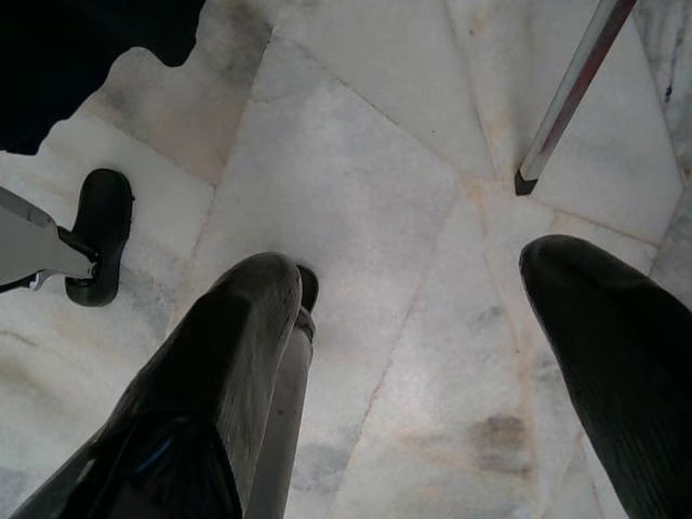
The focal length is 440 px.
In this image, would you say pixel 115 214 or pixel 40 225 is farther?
pixel 115 214

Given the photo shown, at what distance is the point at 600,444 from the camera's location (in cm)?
7.6

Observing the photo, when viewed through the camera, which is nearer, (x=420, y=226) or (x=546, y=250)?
(x=546, y=250)

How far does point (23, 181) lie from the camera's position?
0.615m

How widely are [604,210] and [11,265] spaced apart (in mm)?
743

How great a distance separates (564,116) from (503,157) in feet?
0.472

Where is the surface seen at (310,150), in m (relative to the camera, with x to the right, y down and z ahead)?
(-0.055, -0.143, 0.619)

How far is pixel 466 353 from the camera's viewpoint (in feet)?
2.154

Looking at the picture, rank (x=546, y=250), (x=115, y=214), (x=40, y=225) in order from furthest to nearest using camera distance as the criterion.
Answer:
(x=115, y=214)
(x=40, y=225)
(x=546, y=250)

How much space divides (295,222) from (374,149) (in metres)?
0.152

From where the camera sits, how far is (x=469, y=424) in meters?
0.671

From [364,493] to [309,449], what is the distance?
11.4cm

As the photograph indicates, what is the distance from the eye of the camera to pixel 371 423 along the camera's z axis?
66.5 centimetres

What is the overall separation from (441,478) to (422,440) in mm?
71

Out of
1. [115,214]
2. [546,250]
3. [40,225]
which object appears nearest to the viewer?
[546,250]

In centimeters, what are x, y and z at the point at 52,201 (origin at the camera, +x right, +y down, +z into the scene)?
(-42.4, -7.1, 61.8)

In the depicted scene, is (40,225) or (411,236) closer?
(40,225)

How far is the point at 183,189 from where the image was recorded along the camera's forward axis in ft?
2.036

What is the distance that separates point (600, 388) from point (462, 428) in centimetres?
66.0

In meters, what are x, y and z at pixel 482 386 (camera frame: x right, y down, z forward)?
(0.202, 0.204, 0.664)

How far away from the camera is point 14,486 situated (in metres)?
0.673

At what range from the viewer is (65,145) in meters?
0.610

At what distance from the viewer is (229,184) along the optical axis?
621 millimetres
